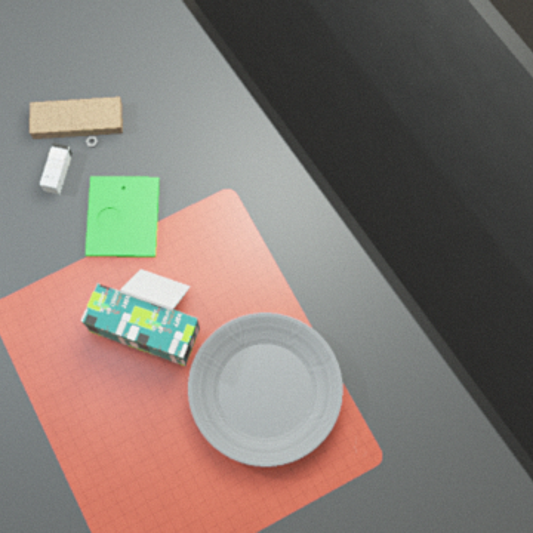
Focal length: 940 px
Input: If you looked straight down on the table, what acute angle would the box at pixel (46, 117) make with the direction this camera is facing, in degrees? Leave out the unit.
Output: 84
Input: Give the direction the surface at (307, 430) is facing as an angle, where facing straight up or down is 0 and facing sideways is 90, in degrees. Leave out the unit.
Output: 29
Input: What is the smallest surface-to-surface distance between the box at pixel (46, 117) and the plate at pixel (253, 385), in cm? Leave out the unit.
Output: 29.8
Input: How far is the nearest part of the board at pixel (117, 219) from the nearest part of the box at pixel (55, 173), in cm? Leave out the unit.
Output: 3.5
